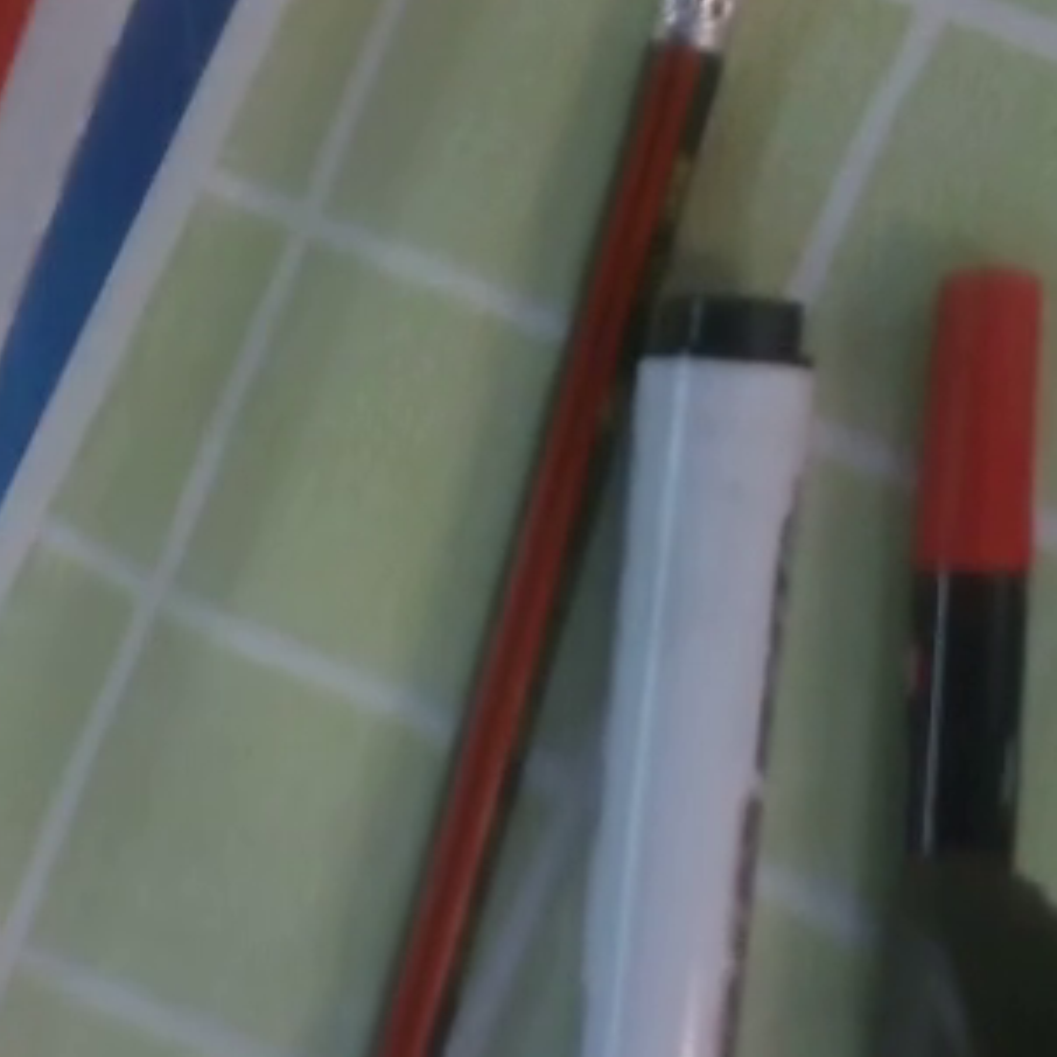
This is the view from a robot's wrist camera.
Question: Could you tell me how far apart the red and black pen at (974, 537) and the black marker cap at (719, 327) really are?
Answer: 0.029 m

